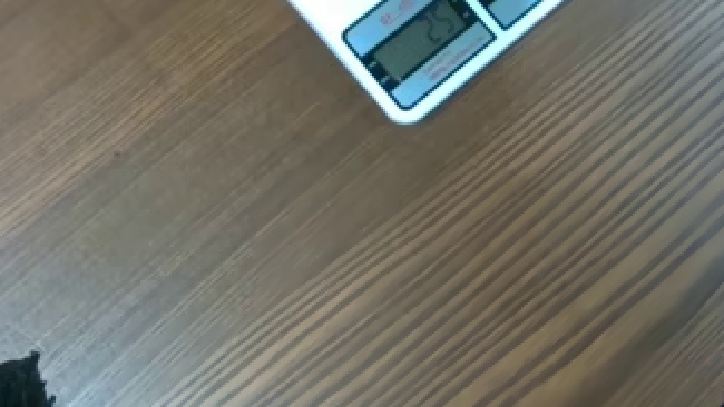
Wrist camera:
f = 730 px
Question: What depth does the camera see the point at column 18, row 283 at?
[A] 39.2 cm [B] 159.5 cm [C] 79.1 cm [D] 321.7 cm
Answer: A

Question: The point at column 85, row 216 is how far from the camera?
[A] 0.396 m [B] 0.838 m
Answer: A

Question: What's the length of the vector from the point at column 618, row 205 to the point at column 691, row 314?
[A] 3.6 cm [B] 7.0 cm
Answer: B

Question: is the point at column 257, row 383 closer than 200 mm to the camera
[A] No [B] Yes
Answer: A

